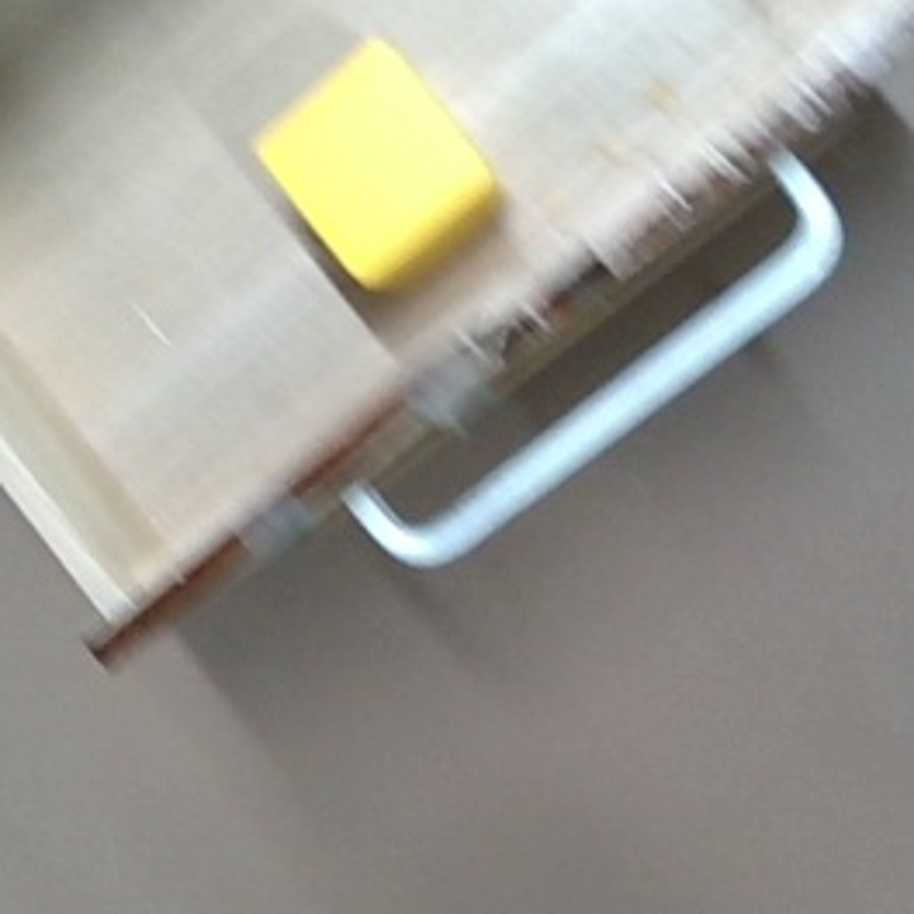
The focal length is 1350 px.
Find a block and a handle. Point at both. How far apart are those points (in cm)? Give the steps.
Block: pixel (375, 160), depth ~ 38.0 cm
Handle: pixel (766, 296), depth ~ 38.8 cm
Difference across the image ~ 11.8 cm
Depth difference = 38.8 - 38.0 = 0.8 cm
Straight-line distance = sqrt(difference across the image**2 + depth difference**2) = sqrt(11.8**2 + 0.8**2) = 11.8 cm
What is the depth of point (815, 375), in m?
0.521
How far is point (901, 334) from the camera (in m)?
0.514
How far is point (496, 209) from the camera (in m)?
0.426
